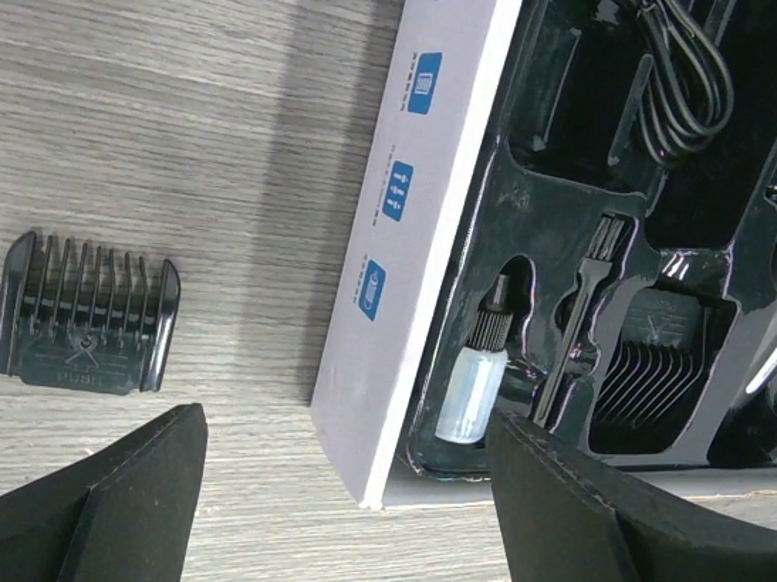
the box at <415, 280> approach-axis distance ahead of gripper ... 3.2 cm
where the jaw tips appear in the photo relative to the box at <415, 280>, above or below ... below
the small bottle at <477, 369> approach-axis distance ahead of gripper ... 2.9 cm
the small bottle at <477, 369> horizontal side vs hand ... right
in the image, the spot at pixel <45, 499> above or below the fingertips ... below
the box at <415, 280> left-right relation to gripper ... right
